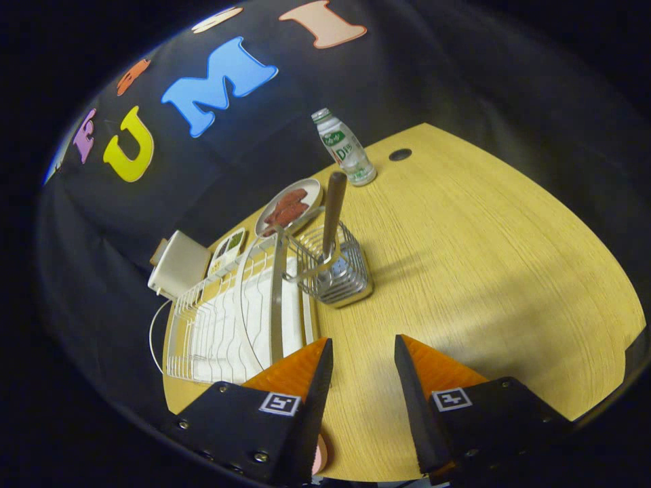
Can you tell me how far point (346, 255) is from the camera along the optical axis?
24.7 centimetres

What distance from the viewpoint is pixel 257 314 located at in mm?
365

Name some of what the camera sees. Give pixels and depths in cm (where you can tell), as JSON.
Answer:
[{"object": "dish rack", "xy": [207, 332], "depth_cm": 43.7}, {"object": "wire basket", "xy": [336, 271]}, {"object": "spoon", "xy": [332, 210], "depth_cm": 17.1}, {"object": "white plate", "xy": [238, 299], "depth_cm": 18.7}, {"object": "counter", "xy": [498, 271], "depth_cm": 17.6}]

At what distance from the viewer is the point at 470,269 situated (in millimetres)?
199

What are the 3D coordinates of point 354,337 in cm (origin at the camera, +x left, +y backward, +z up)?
(-3.0, -23.1, -12.2)

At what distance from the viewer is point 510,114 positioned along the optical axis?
34.9 cm

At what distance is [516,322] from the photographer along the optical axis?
13.2cm

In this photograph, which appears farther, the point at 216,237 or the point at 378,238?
the point at 216,237

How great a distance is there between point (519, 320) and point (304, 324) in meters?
0.257

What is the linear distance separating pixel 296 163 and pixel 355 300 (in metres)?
0.547

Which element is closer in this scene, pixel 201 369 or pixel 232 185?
pixel 201 369

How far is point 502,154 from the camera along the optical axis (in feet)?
1.653

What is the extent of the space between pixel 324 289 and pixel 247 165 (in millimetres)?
587

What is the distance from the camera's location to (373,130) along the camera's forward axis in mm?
562

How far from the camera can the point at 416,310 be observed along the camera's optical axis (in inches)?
8.23

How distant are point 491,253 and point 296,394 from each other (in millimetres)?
238

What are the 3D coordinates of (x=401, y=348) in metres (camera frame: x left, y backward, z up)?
(-0.043, -0.113, -0.072)

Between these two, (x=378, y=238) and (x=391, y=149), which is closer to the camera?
(x=378, y=238)
